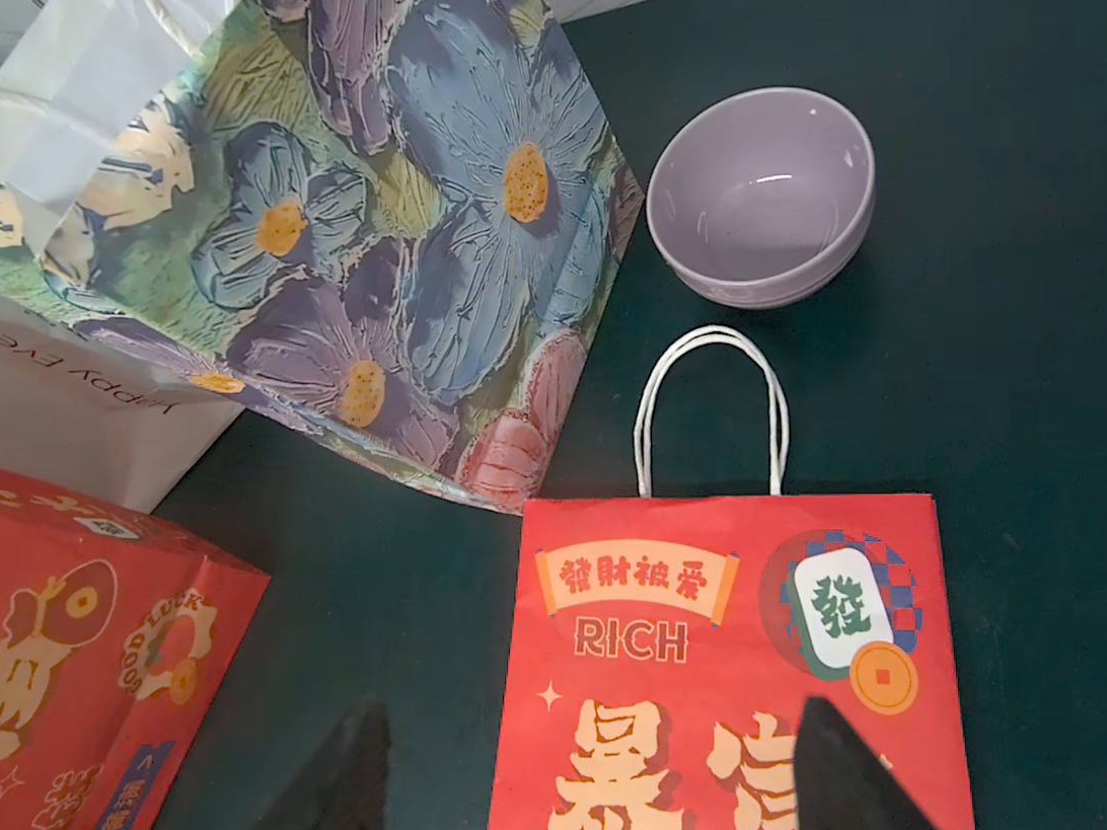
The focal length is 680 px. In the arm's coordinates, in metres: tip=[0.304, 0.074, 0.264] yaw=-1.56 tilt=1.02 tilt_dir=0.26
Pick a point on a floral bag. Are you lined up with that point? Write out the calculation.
Floral bag: at (348, 225)
Where the gripper would land if lowered vertically: (798, 759)
Gap right in the image ≈ -0.111 m
Gap up in the image ≈ 0.155 m
Image right, in the arm's axes = (cos(yaw), sin(yaw)) = (cos(-1.56), sin(-1.56)) = (0.011, -1.000)
Image up, in the arm's axes = (-sin(yaw), cos(yaw)) = (1.000, 0.011)
Move = gap right · image right + gap up · image up = -0.111 · (0.011, -1.000) + 0.155 · (1.000, 0.011) = (0.154, 0.113) m
New position = tip + move = (0.304, 0.074) + (0.154, 0.113) = (0.458, 0.187) m
Distance to move = √(0.154² + 0.113²) = 0.191 m
Lined up (within 0.02 m)? 0.191 ≥ 0.02, so no
